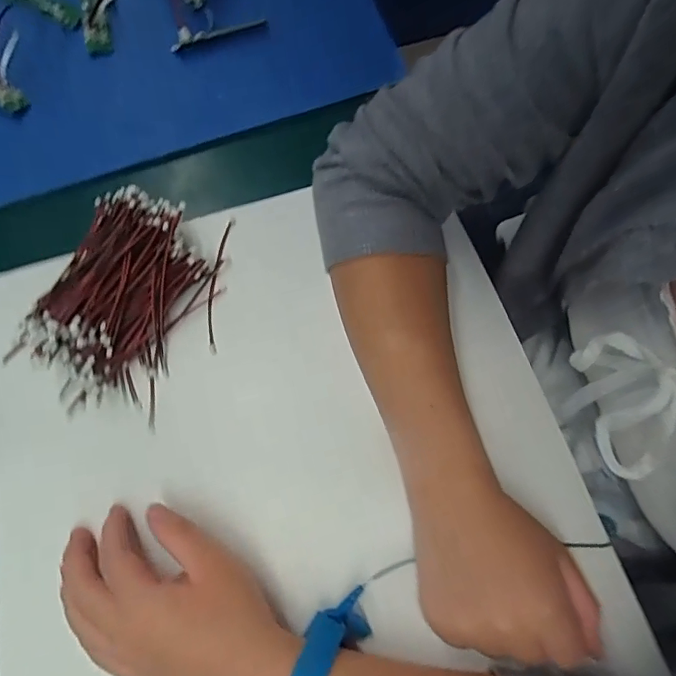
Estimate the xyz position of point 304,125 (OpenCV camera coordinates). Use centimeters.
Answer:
(-2.8, -18.1, 40.6)

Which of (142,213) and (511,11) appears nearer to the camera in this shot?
(511,11)

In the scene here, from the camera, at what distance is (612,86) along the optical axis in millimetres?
209

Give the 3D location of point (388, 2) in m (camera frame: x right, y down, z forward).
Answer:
(0.093, -0.619, 0.880)

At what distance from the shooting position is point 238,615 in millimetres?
255

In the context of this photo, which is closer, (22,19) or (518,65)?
(518,65)

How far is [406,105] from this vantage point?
0.270m

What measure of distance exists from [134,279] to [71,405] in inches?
3.82

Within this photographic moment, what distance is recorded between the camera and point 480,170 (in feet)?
0.899

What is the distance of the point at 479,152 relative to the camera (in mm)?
263

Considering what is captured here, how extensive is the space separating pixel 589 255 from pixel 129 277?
29.1cm

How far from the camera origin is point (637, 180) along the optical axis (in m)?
0.218

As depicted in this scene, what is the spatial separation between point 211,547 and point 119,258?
0.201 metres

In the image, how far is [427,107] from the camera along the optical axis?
0.262 m

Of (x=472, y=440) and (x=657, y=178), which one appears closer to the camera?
(x=657, y=178)

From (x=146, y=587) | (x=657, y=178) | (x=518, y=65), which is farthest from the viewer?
(x=146, y=587)

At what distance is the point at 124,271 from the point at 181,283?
3.9cm

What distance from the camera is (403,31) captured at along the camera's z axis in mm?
942

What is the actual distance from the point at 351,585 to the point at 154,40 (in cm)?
49.1

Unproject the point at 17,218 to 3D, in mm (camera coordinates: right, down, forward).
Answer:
(-252, -94, 374)

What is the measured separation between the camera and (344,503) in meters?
0.345

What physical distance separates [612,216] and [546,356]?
20.1cm

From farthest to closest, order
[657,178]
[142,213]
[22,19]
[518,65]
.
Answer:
1. [22,19]
2. [142,213]
3. [518,65]
4. [657,178]
